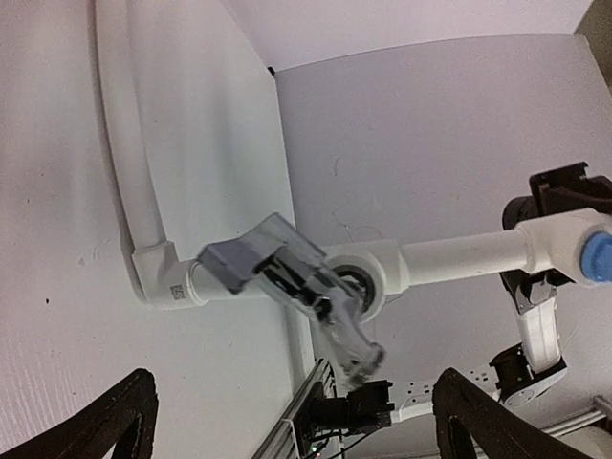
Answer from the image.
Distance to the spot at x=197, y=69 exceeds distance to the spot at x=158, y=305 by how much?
approx. 15.9cm
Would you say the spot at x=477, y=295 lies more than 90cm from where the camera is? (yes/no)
no
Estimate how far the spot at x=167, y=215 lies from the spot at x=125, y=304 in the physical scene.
approx. 9.6cm
